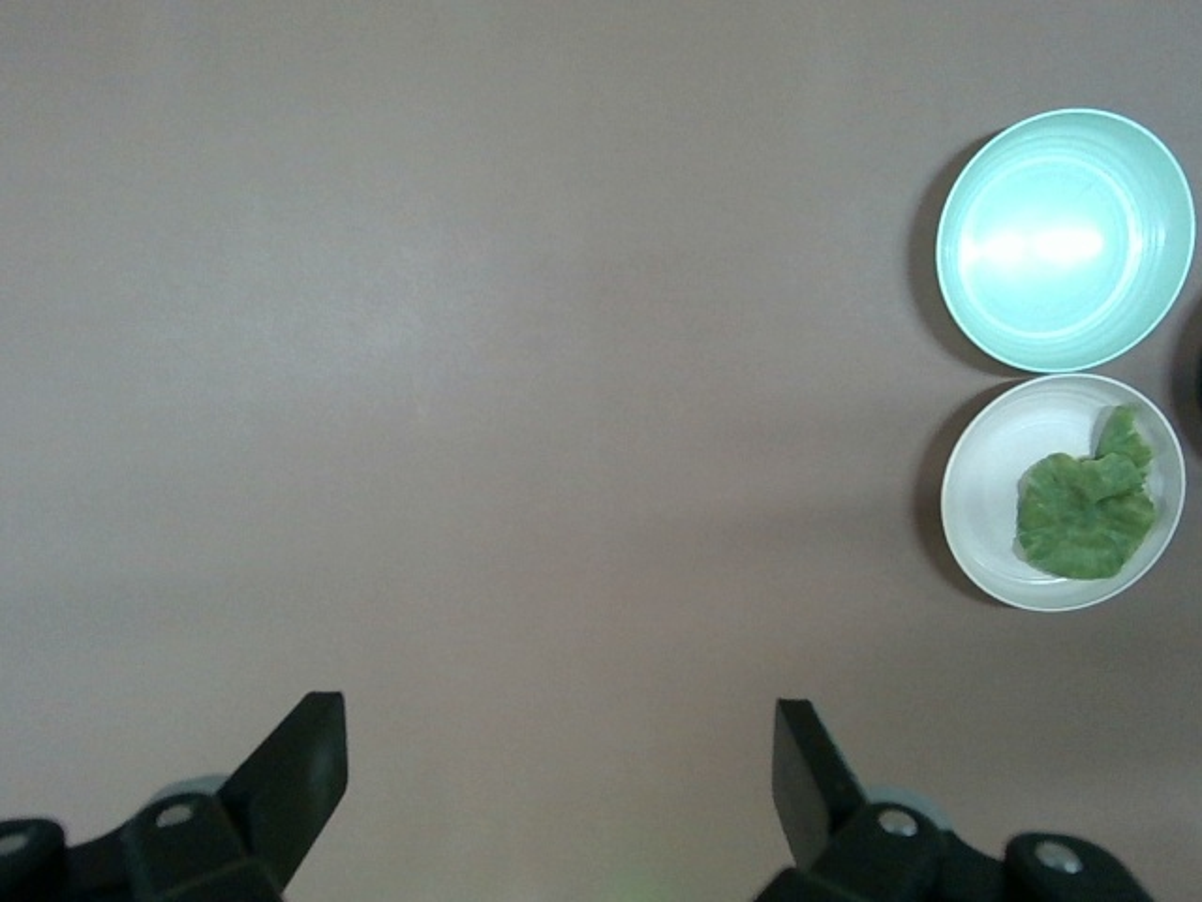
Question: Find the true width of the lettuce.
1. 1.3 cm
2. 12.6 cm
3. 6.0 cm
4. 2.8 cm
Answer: 2

